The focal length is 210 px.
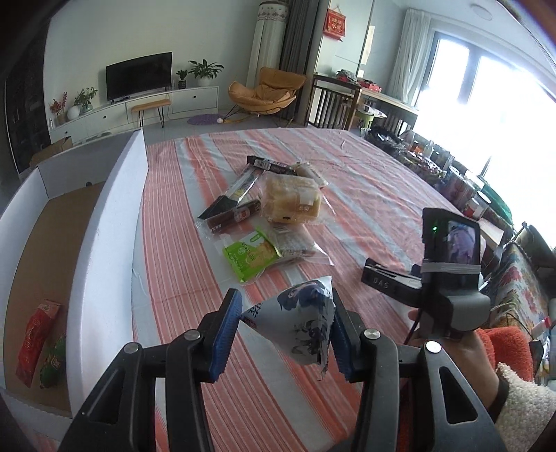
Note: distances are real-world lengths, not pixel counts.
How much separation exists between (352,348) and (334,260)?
0.742 feet

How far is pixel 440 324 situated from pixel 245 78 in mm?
3159

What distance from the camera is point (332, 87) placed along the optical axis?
1.982m

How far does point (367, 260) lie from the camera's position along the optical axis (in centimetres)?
28.5

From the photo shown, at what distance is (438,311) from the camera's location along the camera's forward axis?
0.454 feet

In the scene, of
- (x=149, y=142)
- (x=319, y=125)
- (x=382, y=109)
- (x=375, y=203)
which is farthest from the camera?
(x=382, y=109)

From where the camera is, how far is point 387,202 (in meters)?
0.435

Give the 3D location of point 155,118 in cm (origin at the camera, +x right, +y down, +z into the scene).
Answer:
(-151.6, -145.4, 195.1)

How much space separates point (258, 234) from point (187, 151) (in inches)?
14.31

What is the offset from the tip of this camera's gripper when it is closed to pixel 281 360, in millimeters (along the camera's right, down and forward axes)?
(1, 86, 59)

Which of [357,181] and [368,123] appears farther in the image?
[368,123]

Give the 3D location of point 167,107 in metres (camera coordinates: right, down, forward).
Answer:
(-1.379, -1.594, 1.968)

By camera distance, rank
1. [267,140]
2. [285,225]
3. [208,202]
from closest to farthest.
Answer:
[285,225]
[208,202]
[267,140]

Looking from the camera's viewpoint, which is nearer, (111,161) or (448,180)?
(111,161)

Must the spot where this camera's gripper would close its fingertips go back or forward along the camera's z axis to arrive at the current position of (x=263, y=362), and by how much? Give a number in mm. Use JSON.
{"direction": "forward", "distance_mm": 55}

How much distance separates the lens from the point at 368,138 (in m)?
0.899

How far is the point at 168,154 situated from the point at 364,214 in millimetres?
470

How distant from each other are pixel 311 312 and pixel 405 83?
3.531 meters

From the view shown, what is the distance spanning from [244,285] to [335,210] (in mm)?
220

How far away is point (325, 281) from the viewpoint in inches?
4.07

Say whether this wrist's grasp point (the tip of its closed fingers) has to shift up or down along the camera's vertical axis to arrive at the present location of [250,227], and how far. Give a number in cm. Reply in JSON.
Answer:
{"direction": "up", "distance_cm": 5.2}

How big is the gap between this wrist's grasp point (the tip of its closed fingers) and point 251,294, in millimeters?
116

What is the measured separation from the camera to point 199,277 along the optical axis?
242 millimetres

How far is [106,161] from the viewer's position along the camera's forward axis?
1.028 ft

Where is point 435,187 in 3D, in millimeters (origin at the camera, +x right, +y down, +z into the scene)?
(670, -225, 734)

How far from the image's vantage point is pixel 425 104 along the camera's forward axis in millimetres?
2165

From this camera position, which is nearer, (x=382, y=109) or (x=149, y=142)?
(x=149, y=142)
